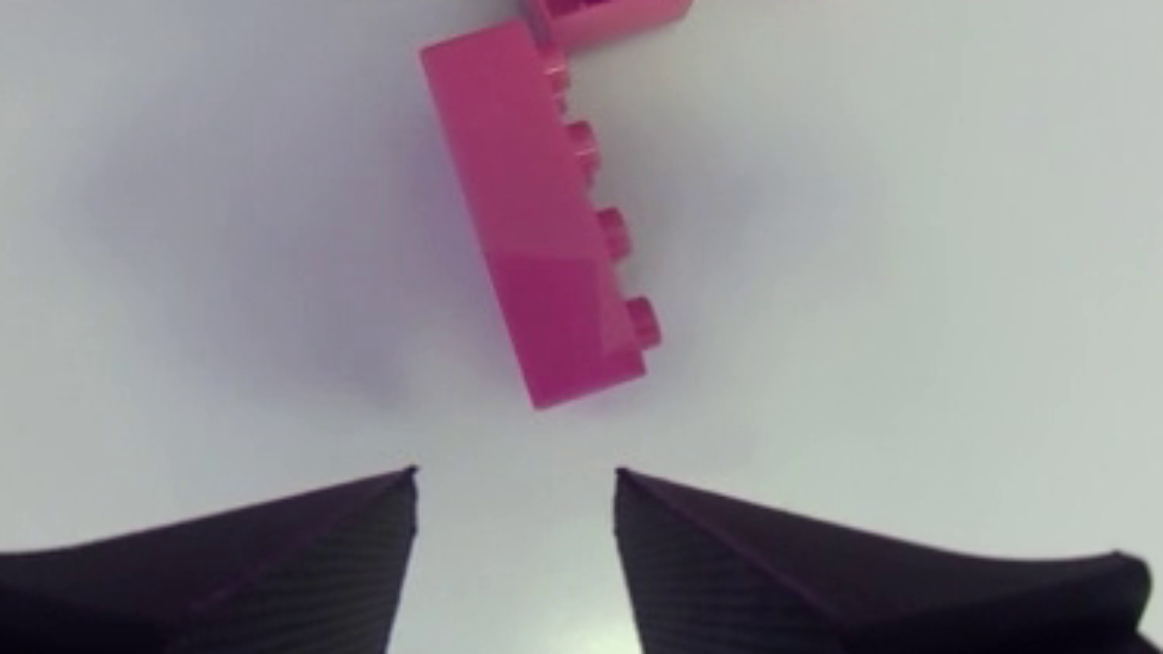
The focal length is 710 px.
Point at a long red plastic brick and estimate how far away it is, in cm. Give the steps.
Location: (528, 156)
Edge pixels: (485, 28), (602, 388)
Span in the image = √((602 - 485)² + (388 - 28)²) = 379 px
True span ≈ 6.3 cm
Distance from the camera = focal length · true span / span in the image = 710 · 6.3 / 379 = 11.8 cm
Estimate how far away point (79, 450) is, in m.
0.144
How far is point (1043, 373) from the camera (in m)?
0.140
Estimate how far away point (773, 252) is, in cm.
14.2
